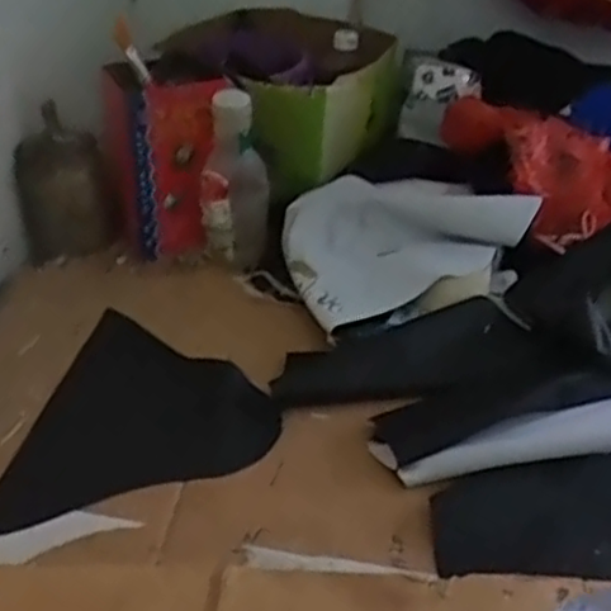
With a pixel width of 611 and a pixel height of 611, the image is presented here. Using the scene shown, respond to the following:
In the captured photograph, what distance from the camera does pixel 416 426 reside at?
0.778 metres

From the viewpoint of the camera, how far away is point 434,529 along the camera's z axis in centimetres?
66.8

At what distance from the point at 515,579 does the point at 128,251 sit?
1.843 feet

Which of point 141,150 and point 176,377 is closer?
point 176,377

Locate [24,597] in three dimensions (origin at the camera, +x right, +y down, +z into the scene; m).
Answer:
(-0.192, 0.200, 0.594)

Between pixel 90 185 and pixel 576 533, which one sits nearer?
pixel 576 533

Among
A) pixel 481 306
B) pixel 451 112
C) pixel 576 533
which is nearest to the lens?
pixel 576 533

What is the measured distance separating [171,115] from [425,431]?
15.94 inches

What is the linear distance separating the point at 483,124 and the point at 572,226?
0.187 metres

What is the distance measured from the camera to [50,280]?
90.1 cm

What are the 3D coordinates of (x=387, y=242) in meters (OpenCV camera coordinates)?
(0.087, -0.066, 0.922)

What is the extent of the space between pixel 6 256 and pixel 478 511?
0.570 m

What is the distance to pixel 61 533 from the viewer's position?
65.2cm

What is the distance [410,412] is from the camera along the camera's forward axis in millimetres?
780

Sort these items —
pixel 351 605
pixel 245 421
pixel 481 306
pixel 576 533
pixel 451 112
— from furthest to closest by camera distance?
pixel 451 112 > pixel 481 306 > pixel 245 421 > pixel 576 533 > pixel 351 605

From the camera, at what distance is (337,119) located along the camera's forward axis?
995 millimetres

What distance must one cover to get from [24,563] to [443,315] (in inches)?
17.83

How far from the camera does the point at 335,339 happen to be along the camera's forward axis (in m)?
0.836

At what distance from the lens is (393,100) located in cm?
108.7

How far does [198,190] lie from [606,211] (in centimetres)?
51.8

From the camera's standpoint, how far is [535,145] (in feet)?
3.176

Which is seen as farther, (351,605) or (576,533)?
(576,533)

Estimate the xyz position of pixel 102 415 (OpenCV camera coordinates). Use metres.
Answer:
(-0.184, 0.100, 0.793)
